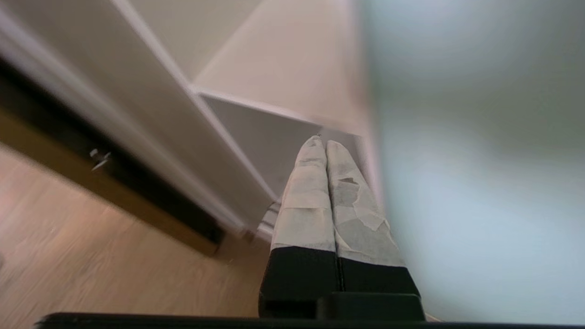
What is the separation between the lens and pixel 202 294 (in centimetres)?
87.7

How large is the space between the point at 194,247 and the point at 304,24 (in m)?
0.655

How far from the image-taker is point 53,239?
1183mm

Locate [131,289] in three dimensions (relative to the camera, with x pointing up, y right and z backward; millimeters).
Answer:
(-401, -515, -955)

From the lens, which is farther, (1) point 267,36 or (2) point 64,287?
(2) point 64,287

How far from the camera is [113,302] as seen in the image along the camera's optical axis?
37.43 inches

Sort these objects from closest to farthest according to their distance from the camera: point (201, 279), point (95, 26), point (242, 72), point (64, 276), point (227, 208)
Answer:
point (95, 26)
point (242, 72)
point (227, 208)
point (201, 279)
point (64, 276)

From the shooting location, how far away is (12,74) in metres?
0.451

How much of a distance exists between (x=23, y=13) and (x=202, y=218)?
641mm

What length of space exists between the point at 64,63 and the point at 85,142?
8.70 inches

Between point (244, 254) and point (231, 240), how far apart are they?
68mm

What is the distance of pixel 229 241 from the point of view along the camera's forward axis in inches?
37.11

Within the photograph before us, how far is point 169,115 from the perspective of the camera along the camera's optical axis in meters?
0.526

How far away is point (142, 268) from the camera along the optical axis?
98.4 cm

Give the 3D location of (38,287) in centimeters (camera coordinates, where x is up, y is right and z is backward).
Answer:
(-44.4, -91.5, -107.9)

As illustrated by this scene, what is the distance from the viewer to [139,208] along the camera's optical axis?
0.658m

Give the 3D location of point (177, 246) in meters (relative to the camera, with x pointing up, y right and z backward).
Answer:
(-0.272, -0.379, -0.991)

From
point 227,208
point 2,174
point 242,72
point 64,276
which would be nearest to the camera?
point 242,72

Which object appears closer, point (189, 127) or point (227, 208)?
point (189, 127)

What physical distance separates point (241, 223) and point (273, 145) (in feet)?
0.798

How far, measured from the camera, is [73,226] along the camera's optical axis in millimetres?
1188

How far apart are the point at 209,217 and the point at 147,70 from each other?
0.541m
